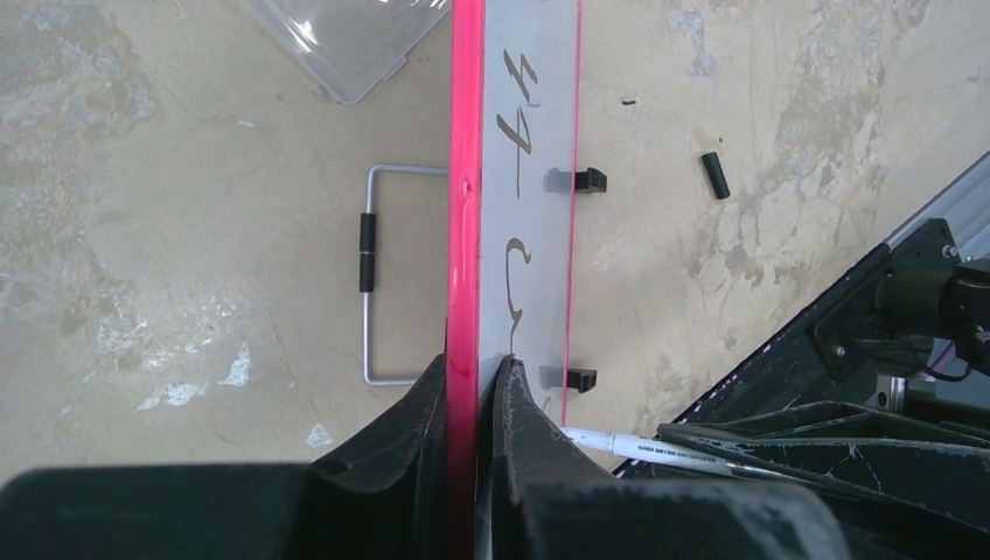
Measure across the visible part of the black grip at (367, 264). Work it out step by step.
Real size: about 5.3 cm
Opposite edges: (367, 214), (367, 292)
Size in the image = 292 - 214 = 78 px
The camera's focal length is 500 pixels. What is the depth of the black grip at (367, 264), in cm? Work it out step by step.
Distance = focal length * real size / size in the image = 500 * 5.3 / 78 = 34.0 cm
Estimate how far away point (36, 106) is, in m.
0.282
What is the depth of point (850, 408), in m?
0.206
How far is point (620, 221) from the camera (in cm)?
40.5
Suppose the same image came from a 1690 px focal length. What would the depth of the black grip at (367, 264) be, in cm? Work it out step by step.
Distance = focal length * real size / size in the image = 1690 * 5.3 / 78 = 114.8 cm
